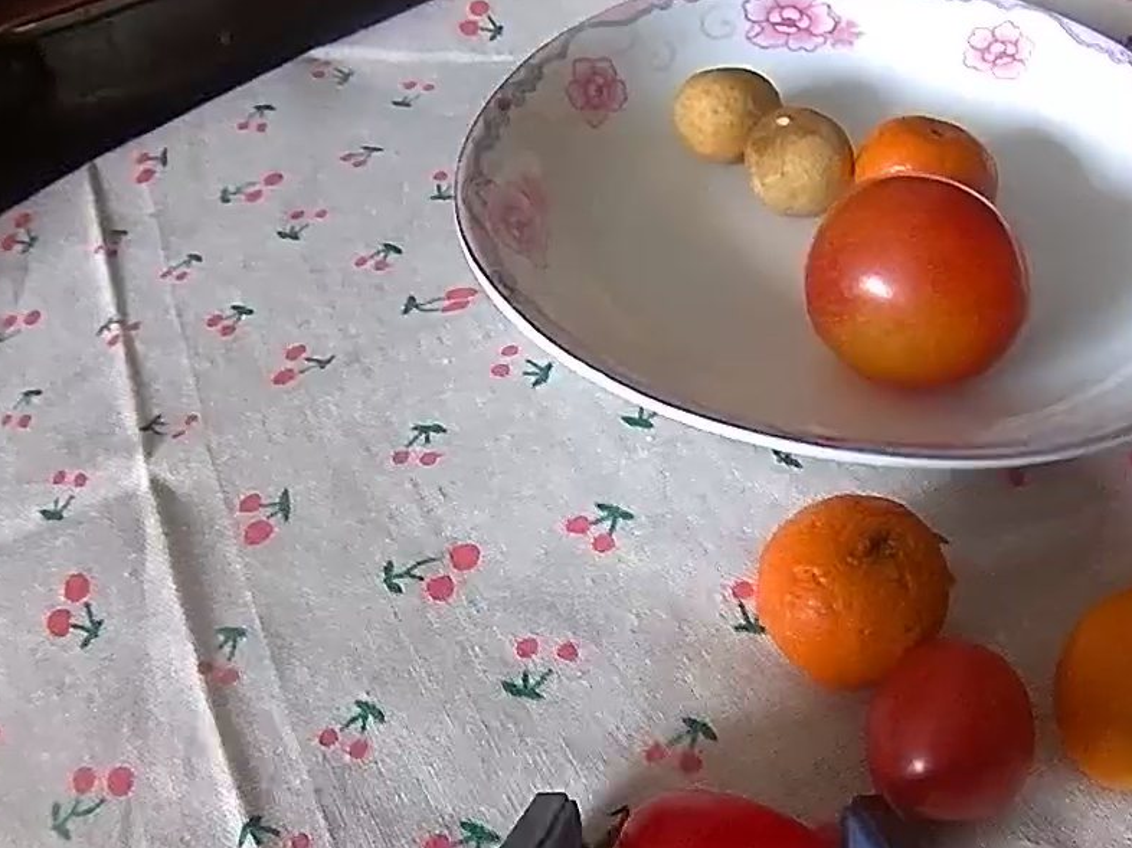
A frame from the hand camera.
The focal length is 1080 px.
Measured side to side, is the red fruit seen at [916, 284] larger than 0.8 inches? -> yes
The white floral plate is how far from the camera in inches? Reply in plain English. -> 9.4 inches from the camera.
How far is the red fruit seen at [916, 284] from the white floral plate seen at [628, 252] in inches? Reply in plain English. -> Estimated: 3.1 inches.
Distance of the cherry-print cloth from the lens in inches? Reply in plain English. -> The cherry-print cloth sits about 8.1 inches away.
